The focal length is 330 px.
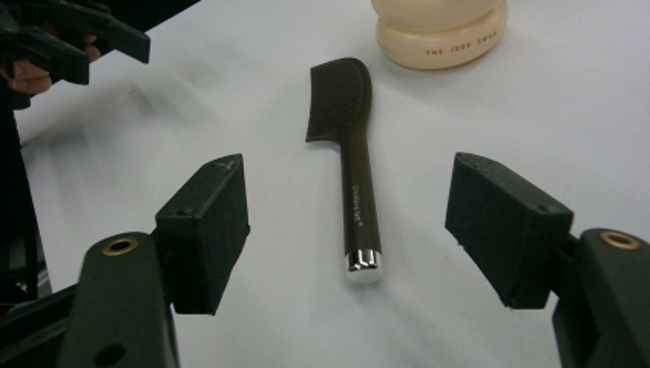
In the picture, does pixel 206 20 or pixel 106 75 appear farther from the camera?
pixel 206 20

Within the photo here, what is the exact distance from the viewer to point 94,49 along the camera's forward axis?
306mm

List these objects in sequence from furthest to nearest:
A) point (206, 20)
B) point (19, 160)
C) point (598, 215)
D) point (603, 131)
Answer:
1. point (206, 20)
2. point (19, 160)
3. point (603, 131)
4. point (598, 215)

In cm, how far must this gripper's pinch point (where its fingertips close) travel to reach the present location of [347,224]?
6.7

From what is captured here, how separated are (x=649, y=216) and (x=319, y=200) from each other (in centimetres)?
16.9

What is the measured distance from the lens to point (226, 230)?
86 mm

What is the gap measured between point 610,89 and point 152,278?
10.77 inches

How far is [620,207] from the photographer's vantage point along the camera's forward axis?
0.540 feet

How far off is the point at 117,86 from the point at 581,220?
46.3 centimetres

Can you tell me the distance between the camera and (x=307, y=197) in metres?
0.221

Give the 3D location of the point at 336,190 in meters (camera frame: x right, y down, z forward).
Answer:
(0.008, 0.005, 0.217)

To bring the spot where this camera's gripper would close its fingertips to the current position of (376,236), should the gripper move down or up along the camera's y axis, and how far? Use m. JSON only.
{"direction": "down", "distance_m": 0.021}

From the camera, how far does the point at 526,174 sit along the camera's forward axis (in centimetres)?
19.0

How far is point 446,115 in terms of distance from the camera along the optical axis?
0.234m

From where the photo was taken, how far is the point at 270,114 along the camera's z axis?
11.32 inches

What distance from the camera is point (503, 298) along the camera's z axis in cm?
8.1

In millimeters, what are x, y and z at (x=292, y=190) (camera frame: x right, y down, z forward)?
(-22, 5, 227)

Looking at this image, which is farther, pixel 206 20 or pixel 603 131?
pixel 206 20

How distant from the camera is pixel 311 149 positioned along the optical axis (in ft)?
0.813

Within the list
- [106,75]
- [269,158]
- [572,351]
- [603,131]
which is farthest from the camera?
[106,75]

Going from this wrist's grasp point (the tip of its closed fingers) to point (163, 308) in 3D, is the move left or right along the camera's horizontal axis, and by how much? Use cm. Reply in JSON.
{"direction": "left", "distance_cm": 3.5}

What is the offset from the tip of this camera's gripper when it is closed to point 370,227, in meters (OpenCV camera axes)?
(0.015, 0.016, 0.059)

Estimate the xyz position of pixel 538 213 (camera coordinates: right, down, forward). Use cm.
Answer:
(4.6, 0.6, 7.1)

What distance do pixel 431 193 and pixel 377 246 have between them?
0.180 feet

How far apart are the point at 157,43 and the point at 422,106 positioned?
385mm

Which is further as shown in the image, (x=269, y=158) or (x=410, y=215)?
(x=269, y=158)

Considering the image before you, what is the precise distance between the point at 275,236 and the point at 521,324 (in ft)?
0.446
